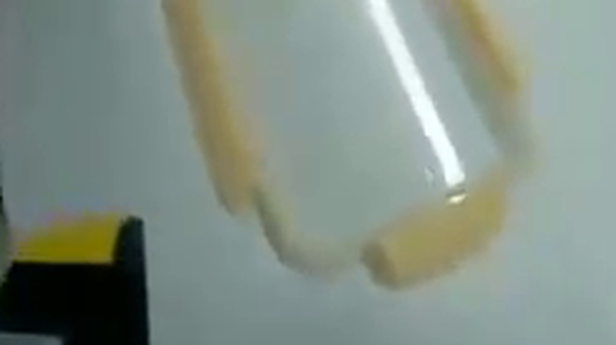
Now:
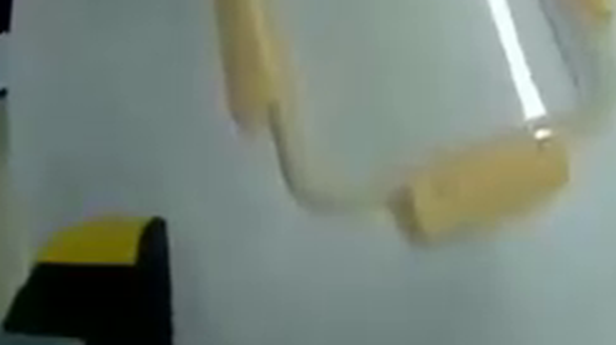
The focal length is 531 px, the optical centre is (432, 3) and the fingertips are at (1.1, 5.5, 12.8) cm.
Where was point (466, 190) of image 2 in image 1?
[425, 239]
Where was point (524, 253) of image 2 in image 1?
[479, 289]
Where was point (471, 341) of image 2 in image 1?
out of view
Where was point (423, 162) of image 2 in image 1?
[386, 221]
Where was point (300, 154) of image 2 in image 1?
[284, 227]
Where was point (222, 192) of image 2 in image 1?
[224, 268]
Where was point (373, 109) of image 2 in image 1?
[338, 183]
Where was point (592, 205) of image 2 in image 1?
[525, 242]
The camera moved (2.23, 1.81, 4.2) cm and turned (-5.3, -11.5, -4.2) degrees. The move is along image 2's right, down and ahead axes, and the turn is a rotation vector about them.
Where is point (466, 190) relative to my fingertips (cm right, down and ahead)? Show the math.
Match in image 1: (425, 239)
Lens distortion: too large to triangulate
Estimated depth ≈ 19.6 cm
Right of the camera ≈ 1.3 cm
Down from the camera ≈ 7.2 cm
From the fingertips = (right, down, depth) - fingertips = (1.3, 7.2, 19.6) - (1.1, 5.5, 12.8) = (0.2, 1.7, 6.8) cm
Is that point where the fingertips would close? no
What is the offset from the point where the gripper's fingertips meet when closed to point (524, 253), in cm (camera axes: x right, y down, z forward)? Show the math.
Match in image 1: (479, 289)
Lens distortion: too large to triangulate
Estimated depth ≈ 18.9 cm
Right of the camera ≈ 3.6 cm
Down from the camera ≈ 9.7 cm
From the fingertips = (right, down, depth) - fingertips = (3.6, 9.7, 18.9) - (1.1, 5.5, 12.8) = (2.5, 4.2, 6.1) cm
Is that point where the fingertips would close? no
